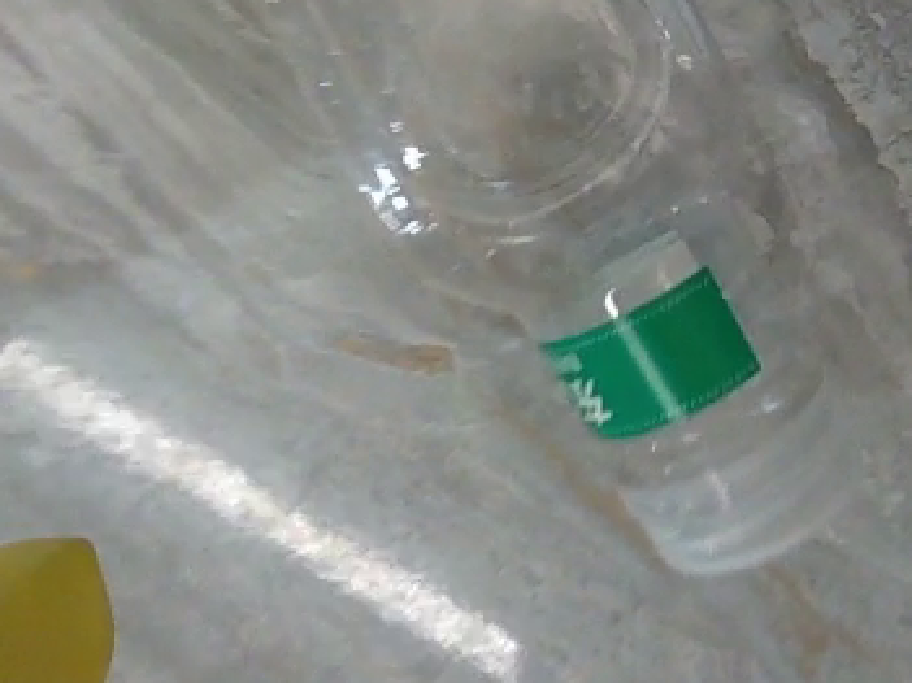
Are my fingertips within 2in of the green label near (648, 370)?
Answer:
Nope
